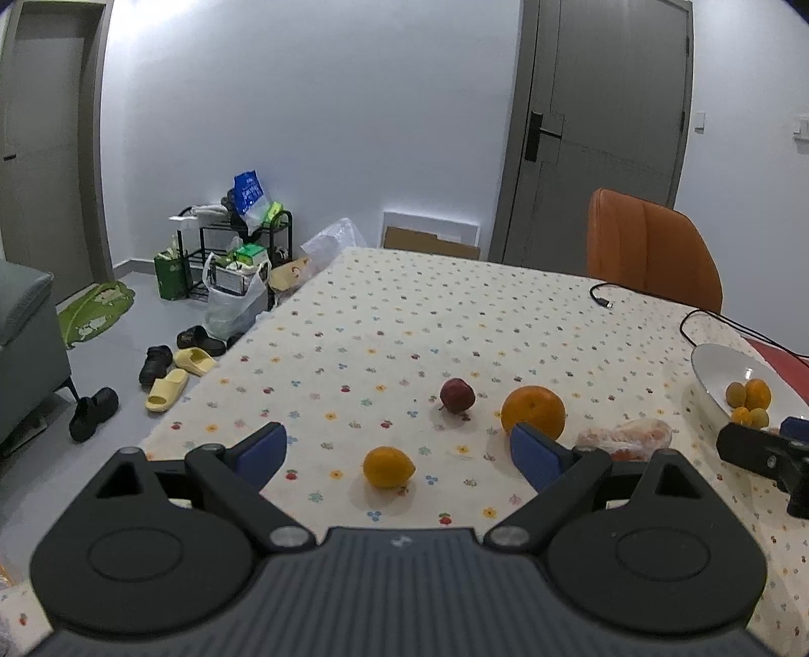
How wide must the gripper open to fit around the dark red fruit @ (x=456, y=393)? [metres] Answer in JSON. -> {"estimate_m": 0.02}
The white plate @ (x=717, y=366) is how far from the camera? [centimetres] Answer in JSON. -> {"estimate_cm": 31}
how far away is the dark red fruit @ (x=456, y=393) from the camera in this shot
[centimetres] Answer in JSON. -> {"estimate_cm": 25}
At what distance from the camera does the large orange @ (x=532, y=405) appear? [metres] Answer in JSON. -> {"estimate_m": 0.22}
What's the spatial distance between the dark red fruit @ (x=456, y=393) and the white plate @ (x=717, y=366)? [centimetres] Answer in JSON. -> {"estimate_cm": 32}
